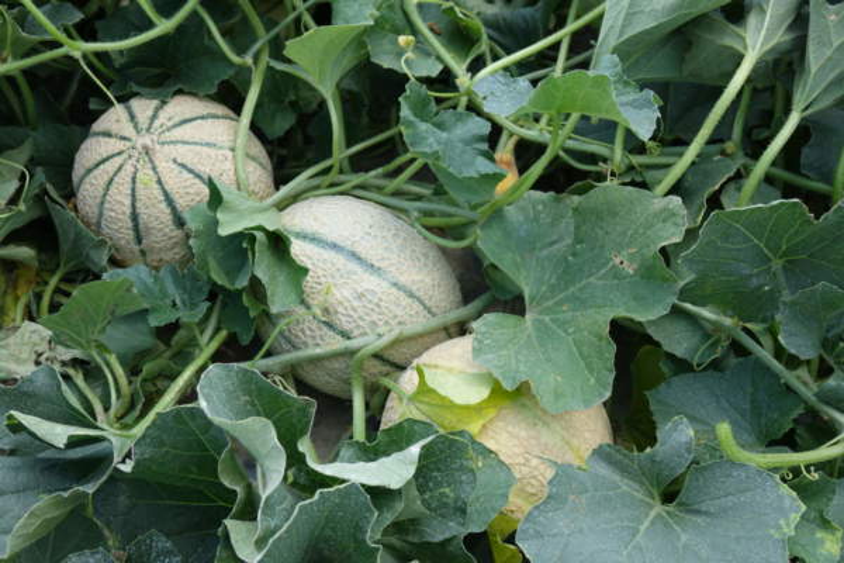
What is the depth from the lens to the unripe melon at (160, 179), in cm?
64.5
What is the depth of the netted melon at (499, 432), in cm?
63.0
